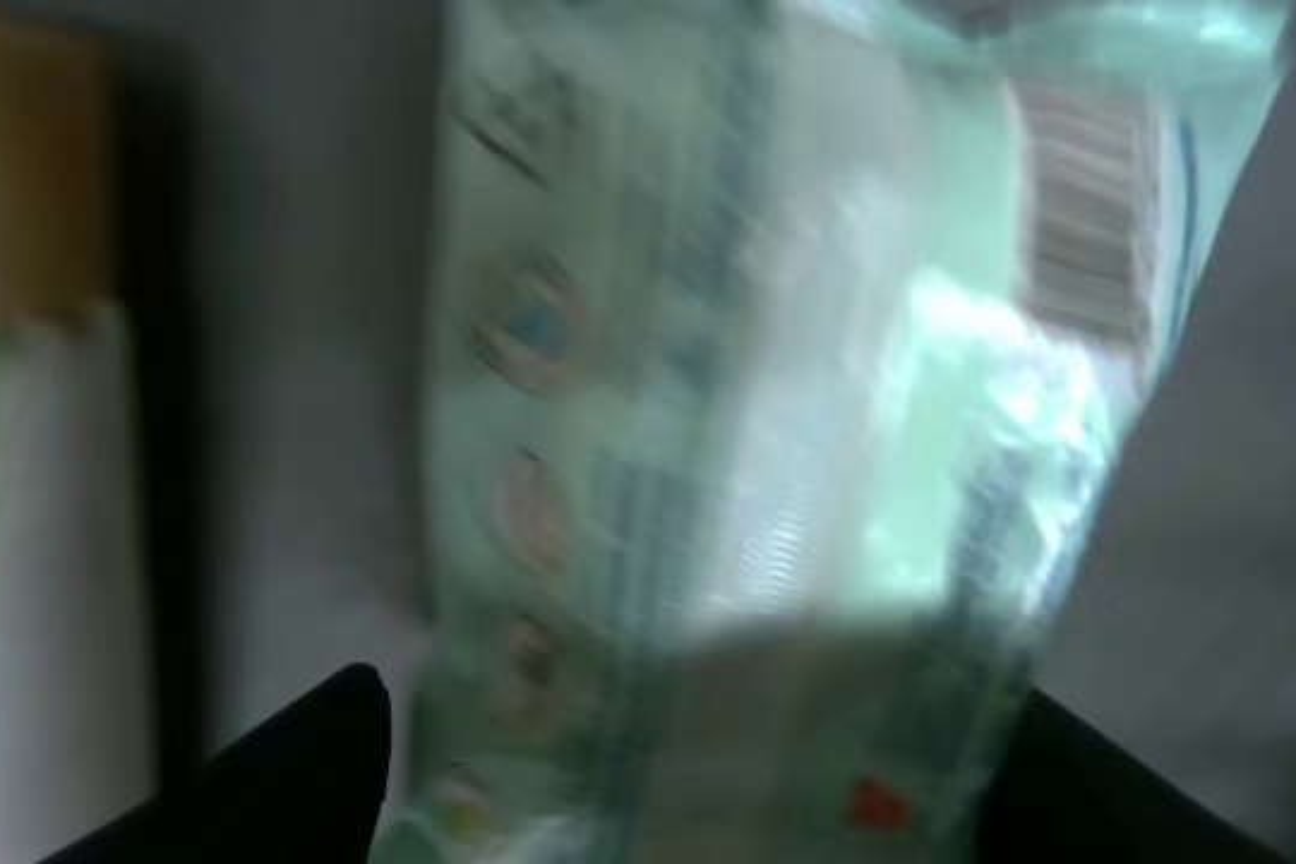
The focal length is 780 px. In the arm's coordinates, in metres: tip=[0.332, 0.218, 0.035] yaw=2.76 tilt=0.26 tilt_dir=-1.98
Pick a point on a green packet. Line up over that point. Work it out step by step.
Green packet: at (831, 219)
Where the gripper would land: (658, 710)
Gap right in the picture ≈ 0.014 m
Gap up in the picture ≈ 0.056 m
Picture right, in the arm's axes = (cos(yaw), sin(yaw)) = (cos(2.76), sin(2.76)) = (-0.928, 0.372)
Picture up, in the arm's axes = (-sin(yaw), cos(yaw)) = (-0.372, -0.928)
Move = gap right × picture right + gap up × picture up = 0.014 × (-0.928, 0.372) + 0.056 × (-0.372, -0.928) = (-0.034, -0.047) m
Target = tip + move = (0.332, 0.218) + (-0.034, -0.047) = (0.298, 0.171) m
Distance to move = √((-0.034)² + (-0.047)²) = 0.058 m
Lined up to begin with (within 0.02 m)? 0.058 ≥ 0.02, so no
